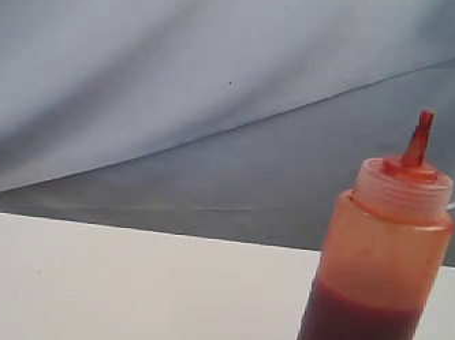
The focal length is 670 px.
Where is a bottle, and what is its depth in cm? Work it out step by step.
Pixel: (369, 296)
Endpoints: (335, 209), (441, 261)
Apparent size = √((441 − 335)² + (261 − 209)²) = 118 px
True size ≈ 6.9 cm
Distance = focal length × true size ÷ apparent size = 670 × 6.9 ÷ 118 = 39.2 cm
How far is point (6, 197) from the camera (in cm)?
115.7
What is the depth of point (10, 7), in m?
0.99
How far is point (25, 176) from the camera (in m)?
1.14
